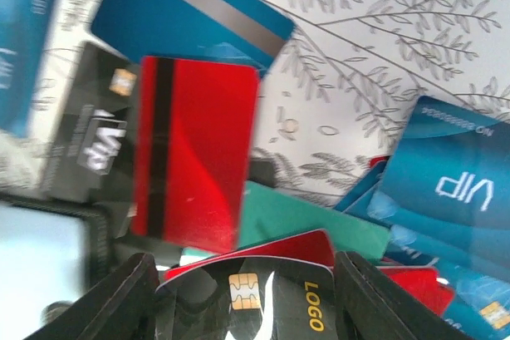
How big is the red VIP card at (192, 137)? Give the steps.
Real span ≈ 8.8 cm
Edge pixels: (181, 244), (201, 61)
Apparent span = sqrt((201 - 181)^2 + (244 - 61)^2) = 184 px
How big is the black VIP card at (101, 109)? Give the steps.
Real span ≈ 7.7 cm
Edge pixels: (85, 201), (112, 53)
Apparent span = sqrt((112 - 85)^2 + (201 - 53)^2) = 150 px
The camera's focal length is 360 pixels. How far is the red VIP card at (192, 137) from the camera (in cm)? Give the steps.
Depth = focal length * real span / apparent span = 360 * 8.8 / 184 = 17.2 cm
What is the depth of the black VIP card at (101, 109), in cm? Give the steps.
Depth = focal length * real span / apparent span = 360 * 7.7 / 150 = 18.5 cm
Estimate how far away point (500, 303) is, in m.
0.147
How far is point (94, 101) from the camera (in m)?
0.174
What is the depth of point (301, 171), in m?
0.160
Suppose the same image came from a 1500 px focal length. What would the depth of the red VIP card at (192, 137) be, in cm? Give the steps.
Depth = focal length * real span / apparent span = 1500 * 8.8 / 184 = 71.7 cm
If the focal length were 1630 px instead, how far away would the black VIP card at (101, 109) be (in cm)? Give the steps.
Depth = focal length * real span / apparent span = 1630 * 7.7 / 150 = 83.7 cm
